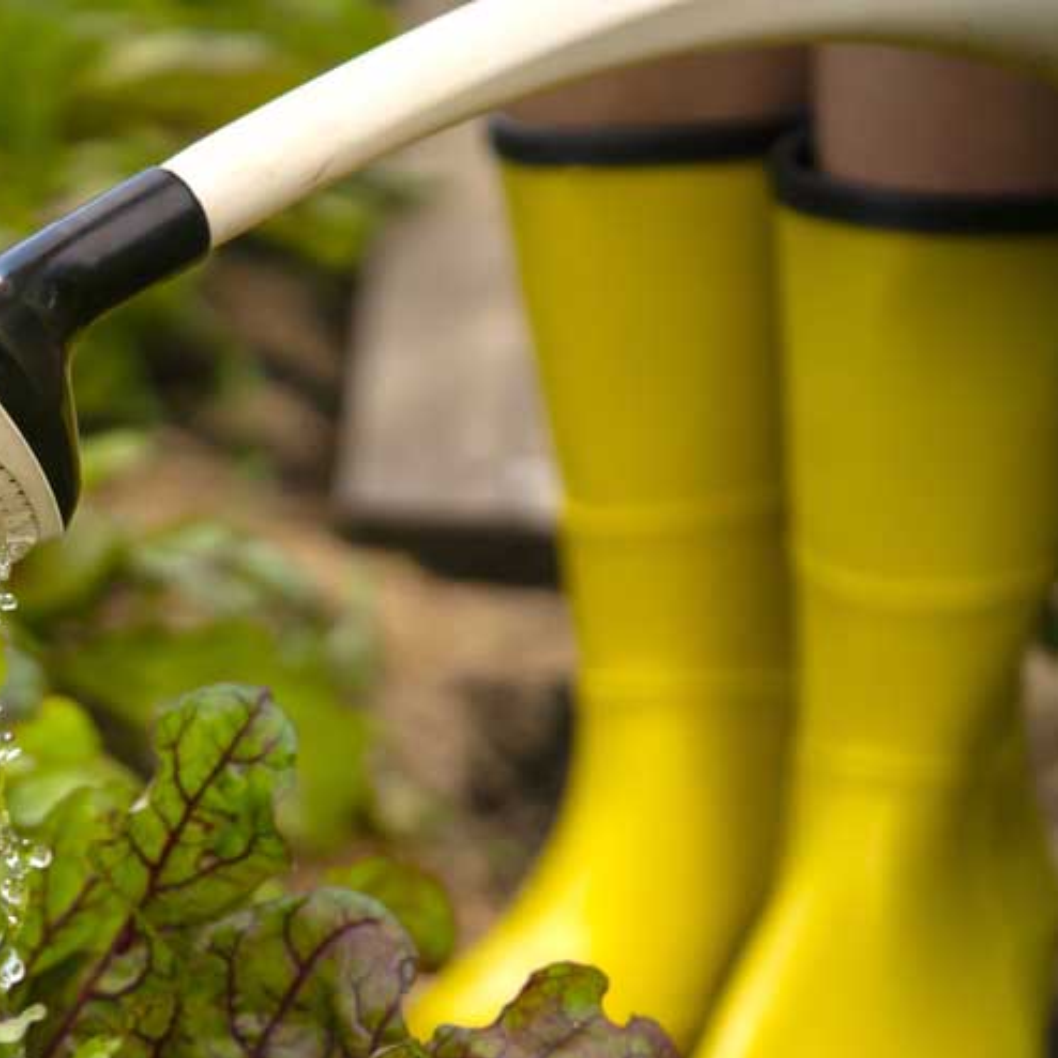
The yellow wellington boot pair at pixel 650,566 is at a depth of 1.07 metres.
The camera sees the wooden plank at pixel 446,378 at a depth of 1.60 metres.
